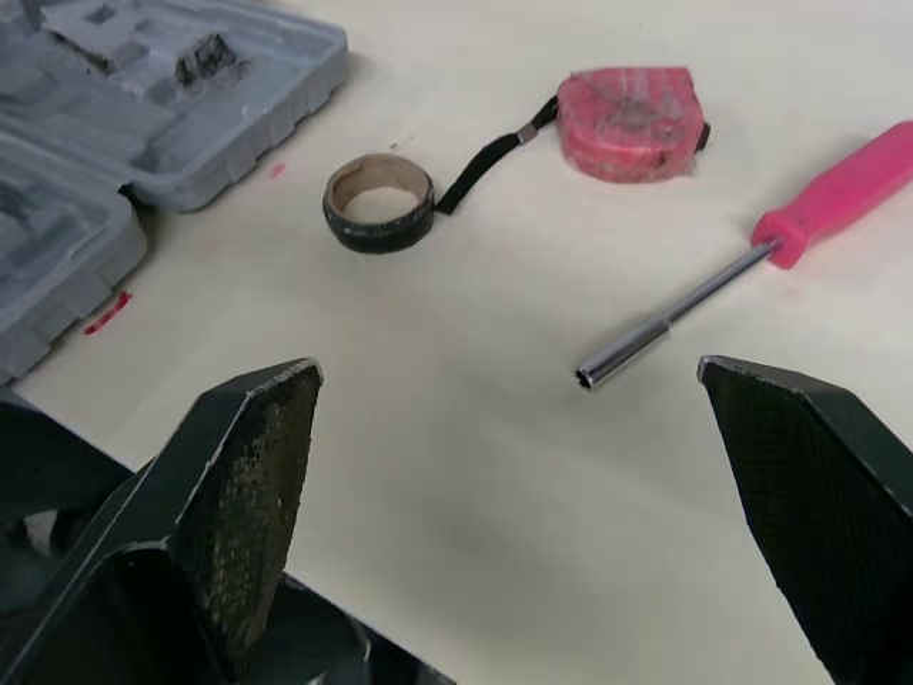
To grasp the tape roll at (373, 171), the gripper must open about 4.1 centimetres.
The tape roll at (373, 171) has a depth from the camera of 23.1 centimetres.
